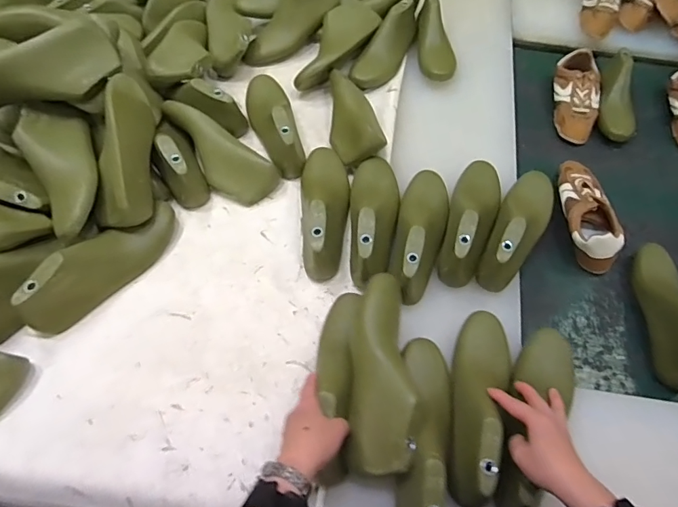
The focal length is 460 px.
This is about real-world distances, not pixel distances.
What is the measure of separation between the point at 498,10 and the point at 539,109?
31.1 centimetres

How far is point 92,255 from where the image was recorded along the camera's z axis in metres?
0.685

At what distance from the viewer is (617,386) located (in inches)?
25.87

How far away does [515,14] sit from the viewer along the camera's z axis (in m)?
1.088

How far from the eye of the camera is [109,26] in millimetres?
806

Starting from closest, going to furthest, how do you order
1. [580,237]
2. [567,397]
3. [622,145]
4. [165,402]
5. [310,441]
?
[310,441] → [567,397] → [165,402] → [580,237] → [622,145]

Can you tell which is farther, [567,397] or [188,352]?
[188,352]

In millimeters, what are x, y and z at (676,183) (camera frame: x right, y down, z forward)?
(686, -143, 872)

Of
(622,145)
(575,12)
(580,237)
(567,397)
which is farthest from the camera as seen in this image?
(575,12)

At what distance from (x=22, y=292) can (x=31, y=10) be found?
578 millimetres

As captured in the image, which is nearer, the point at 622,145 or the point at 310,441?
the point at 310,441

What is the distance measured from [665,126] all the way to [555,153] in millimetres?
271

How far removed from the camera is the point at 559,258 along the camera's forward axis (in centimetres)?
75.3

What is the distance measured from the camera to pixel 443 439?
555 millimetres

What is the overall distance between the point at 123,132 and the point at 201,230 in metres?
0.180

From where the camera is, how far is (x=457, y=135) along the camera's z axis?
2.896 ft

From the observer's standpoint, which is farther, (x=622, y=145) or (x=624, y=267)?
(x=622, y=145)

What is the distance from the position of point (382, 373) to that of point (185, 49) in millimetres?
701

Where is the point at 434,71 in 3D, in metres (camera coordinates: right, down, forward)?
(0.198, -0.374, 0.927)

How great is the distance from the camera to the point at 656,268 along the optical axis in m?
0.725

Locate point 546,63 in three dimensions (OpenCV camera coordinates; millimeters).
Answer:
(482, -442, 1024)

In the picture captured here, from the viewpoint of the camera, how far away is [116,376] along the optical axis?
0.652m

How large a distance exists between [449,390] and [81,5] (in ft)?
3.354
